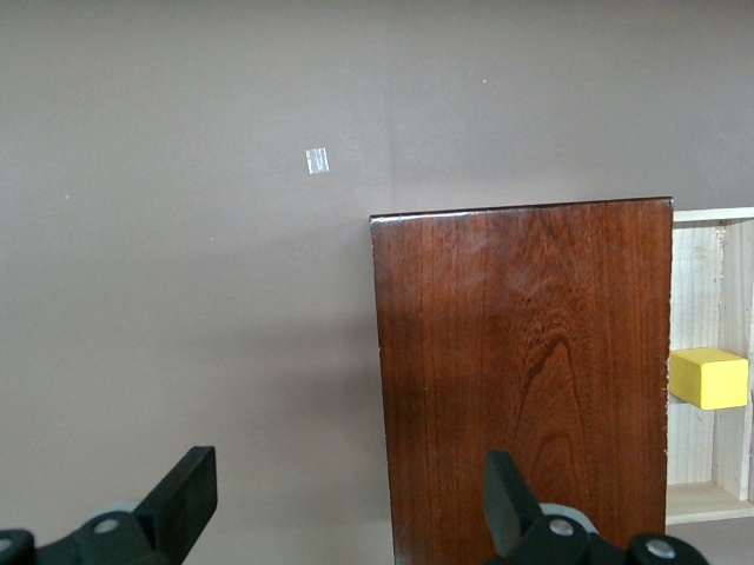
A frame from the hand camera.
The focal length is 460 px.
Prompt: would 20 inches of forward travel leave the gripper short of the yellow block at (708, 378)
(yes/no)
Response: No

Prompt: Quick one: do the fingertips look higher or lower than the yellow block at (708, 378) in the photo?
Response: Lower

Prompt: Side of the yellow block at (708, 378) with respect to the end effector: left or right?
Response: Right

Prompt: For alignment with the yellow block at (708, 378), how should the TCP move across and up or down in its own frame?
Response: Right by 13.2 inches and down by 2.1 inches

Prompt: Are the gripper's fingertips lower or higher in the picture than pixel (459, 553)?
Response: Higher

